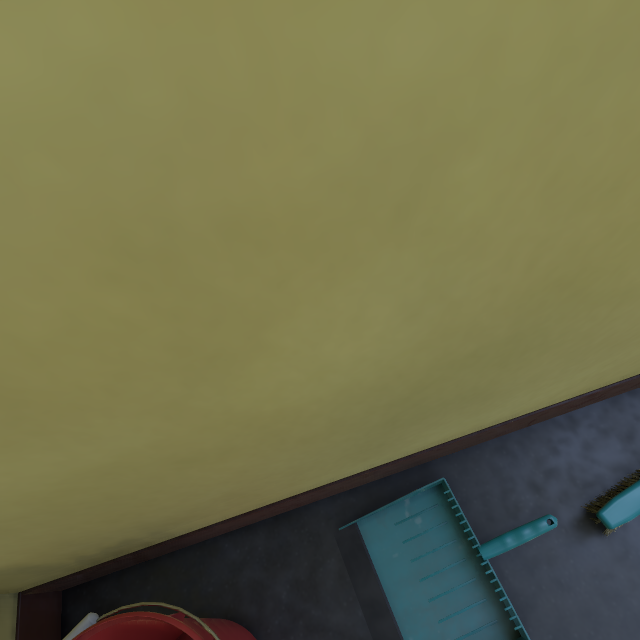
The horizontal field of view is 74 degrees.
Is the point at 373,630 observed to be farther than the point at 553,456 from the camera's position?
No

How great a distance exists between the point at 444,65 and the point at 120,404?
0.827ft

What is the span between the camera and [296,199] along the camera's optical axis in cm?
17.0

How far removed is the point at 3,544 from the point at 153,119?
1.719ft

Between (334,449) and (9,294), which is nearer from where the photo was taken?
(9,294)

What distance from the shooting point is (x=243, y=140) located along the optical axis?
0.465 feet

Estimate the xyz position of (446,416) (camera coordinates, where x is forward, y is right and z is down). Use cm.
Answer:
(55.6, 16.5, 12.6)

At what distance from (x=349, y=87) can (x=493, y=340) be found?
289 millimetres

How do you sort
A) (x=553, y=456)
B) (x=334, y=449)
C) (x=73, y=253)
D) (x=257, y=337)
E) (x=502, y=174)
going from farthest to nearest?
(x=553, y=456) → (x=334, y=449) → (x=257, y=337) → (x=502, y=174) → (x=73, y=253)

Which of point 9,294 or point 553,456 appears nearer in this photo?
point 9,294

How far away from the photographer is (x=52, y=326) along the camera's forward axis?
0.625ft

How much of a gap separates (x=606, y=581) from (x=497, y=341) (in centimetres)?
56.4

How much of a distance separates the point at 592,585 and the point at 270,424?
0.634 metres

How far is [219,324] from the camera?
0.228 metres

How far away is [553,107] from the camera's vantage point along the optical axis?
170 mm

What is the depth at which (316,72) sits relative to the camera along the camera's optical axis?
13.0 centimetres

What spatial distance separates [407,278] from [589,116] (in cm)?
11.0

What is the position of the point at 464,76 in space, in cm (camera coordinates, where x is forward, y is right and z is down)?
(14.6, 5.0, -8.4)

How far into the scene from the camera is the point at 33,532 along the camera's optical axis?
0.446 m

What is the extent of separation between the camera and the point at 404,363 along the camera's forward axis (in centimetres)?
35.4

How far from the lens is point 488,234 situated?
231 mm

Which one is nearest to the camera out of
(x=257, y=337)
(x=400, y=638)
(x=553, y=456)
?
(x=257, y=337)

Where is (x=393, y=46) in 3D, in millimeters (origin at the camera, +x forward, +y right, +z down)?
(130, 23, -84)
